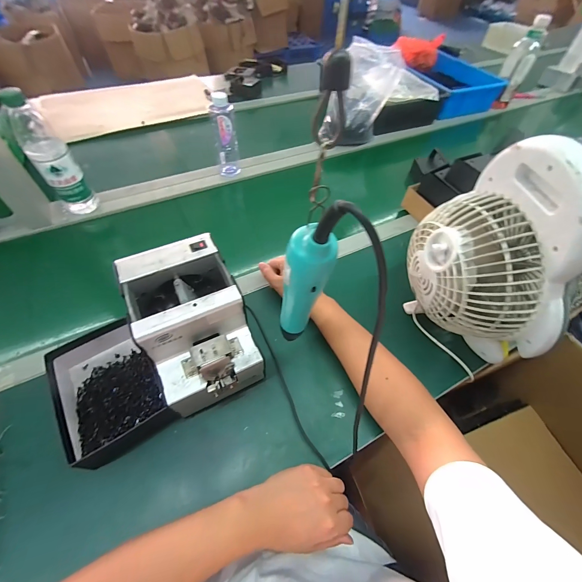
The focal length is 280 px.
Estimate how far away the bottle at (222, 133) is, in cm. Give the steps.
Edge pixels: (219, 90), (230, 177)
True size ~ 20.5 cm
Size in the image = sqrt((230 - 219)**2 + (177 - 90)**2) = 88 px
Depth = focal length * true size / size in the image = 280 * 20.5 / 88 = 65.2 cm
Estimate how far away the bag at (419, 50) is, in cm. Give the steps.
Edge pixels: (393, 44), (442, 44)
True size ~ 18.6 cm
Size in the image = 442 - 393 = 49 px
Depth = focal length * true size / size in the image = 280 * 18.6 / 49 = 106.3 cm
